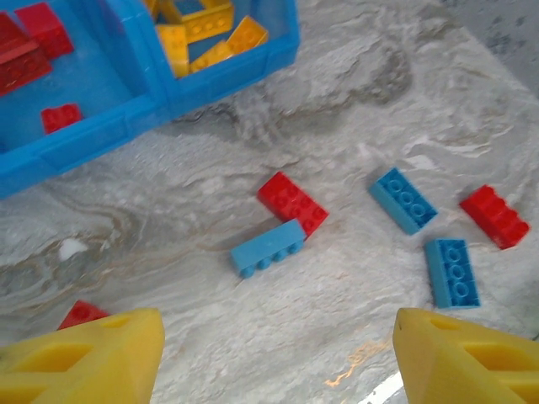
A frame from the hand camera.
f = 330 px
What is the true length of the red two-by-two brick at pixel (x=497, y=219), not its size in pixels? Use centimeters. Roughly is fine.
6 cm.
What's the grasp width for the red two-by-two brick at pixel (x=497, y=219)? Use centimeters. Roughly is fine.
3 cm.
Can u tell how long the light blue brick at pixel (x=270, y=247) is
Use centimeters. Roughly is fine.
7 cm.
